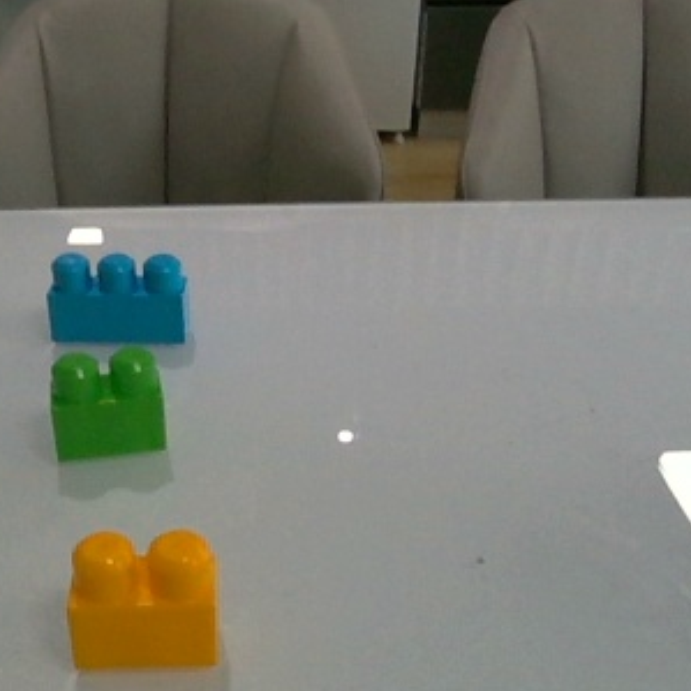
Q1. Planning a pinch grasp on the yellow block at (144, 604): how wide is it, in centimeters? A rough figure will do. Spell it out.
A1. six centimetres

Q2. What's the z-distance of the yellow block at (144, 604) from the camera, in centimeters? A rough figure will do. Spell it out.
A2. thirty-eight centimetres

